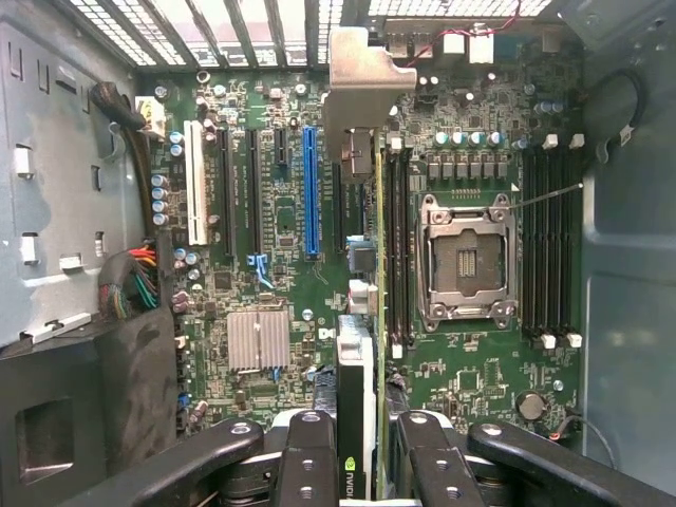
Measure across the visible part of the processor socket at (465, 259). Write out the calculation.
Real size ≈ 8.3 cm
Edge pixels: (465, 208), (467, 318)
Apparent size = √((467 - 465)² + (318 - 208)²) = 110 px
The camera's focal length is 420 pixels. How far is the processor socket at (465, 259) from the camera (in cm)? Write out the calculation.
Distance = focal length · real size / apparent size = 420 · 8.3 / 110 = 31.7 cm
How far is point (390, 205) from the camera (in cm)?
30.7
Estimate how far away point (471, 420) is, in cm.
32.4
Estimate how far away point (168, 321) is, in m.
0.276
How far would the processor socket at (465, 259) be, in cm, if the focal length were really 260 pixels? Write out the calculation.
Distance = focal length · real size / apparent size = 260 · 8.3 / 110 = 19.6 cm
